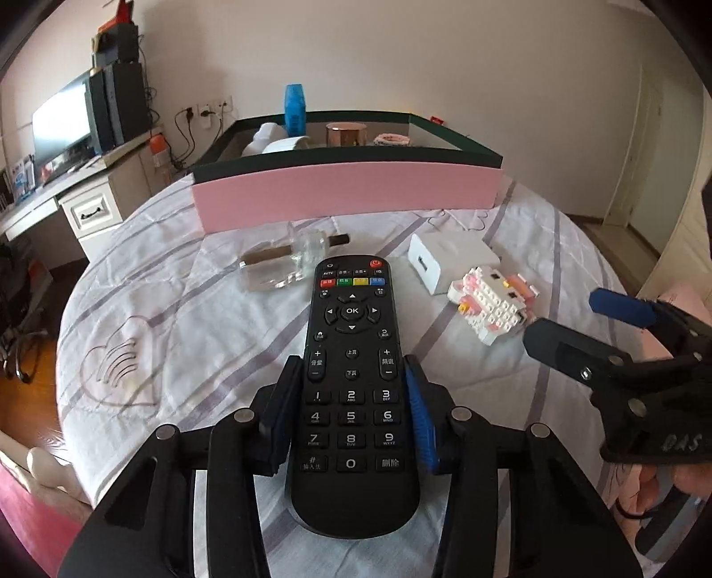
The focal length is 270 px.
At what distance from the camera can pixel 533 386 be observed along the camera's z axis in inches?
4.32

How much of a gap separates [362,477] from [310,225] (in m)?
0.177

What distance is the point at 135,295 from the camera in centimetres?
14.4

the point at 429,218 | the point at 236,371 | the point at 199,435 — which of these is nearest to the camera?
the point at 199,435

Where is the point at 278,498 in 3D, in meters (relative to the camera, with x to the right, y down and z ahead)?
(-0.025, 0.074, 0.076)

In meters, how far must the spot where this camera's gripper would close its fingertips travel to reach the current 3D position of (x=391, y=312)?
0.033

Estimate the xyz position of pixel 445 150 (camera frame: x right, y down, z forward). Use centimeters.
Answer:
(8.2, -11.9, 20.0)

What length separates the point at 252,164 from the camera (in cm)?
17.7

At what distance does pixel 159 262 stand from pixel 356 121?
34.4 centimetres

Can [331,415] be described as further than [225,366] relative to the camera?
No

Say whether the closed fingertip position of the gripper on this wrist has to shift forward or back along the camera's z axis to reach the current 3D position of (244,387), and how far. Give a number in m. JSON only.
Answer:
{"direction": "back", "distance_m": 0.020}

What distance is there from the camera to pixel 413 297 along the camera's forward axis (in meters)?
0.155

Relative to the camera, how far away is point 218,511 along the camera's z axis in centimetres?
3.9

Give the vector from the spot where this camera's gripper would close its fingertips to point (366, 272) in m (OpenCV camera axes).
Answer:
(0.010, -0.046, 0.022)

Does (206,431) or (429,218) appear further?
(429,218)

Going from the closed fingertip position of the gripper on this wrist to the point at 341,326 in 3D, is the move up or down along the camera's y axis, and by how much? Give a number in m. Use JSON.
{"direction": "up", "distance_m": 0.019}

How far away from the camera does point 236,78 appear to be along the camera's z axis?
0.867m

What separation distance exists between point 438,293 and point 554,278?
0.109 m

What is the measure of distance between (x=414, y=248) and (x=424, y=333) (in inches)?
2.36

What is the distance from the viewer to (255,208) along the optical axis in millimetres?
200

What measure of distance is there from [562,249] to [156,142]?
1.221m

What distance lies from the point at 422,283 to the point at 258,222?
5.37 inches

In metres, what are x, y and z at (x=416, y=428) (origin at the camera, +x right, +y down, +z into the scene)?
(0.023, 0.047, 0.084)

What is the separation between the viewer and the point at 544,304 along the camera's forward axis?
0.492 feet

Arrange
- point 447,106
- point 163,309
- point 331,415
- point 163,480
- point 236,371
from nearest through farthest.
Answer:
point 163,480 → point 331,415 → point 236,371 → point 163,309 → point 447,106

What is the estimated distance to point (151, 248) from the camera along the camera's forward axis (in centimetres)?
18.3

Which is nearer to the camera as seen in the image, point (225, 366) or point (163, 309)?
point (225, 366)
